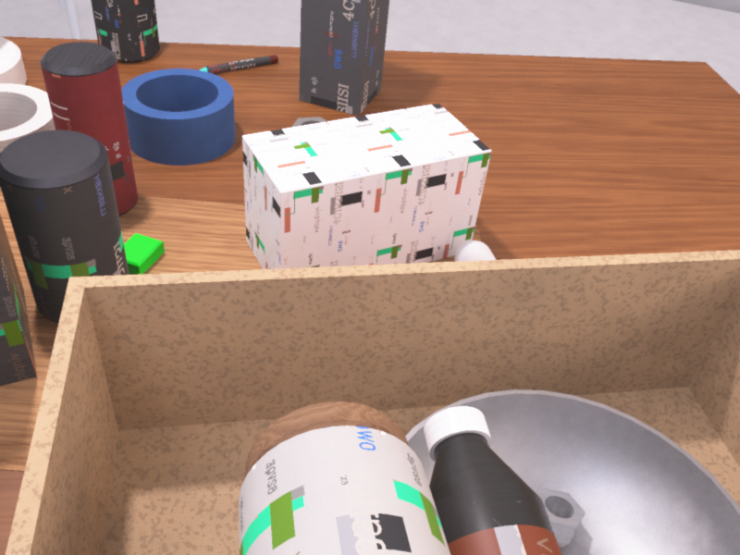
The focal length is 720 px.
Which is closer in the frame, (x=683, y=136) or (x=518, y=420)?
(x=518, y=420)

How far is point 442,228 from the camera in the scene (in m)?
0.57

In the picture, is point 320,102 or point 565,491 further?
point 320,102

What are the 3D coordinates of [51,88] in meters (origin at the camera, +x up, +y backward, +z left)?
(0.138, -0.521, 0.232)

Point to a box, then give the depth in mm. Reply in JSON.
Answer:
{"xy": [363, 190], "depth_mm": 507}

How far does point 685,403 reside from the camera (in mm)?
491

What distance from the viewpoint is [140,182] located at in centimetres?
64.3

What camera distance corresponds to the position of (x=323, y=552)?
0.750 feet

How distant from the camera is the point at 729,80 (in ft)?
8.41

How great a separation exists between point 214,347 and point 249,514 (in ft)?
0.50

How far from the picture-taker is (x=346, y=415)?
0.943ft

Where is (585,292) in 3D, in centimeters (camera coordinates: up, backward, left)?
(-0.9, -42.3, -12.8)

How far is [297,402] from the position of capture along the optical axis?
0.45 metres

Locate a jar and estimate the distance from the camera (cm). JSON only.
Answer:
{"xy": [337, 487], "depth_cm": 25.0}

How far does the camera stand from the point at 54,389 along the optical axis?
310 millimetres

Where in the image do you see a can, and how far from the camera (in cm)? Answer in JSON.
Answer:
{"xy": [92, 106], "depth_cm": 52.9}

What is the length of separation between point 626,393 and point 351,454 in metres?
0.29

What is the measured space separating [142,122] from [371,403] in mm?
355

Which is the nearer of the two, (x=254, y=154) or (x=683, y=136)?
(x=254, y=154)

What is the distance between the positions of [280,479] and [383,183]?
0.29 m
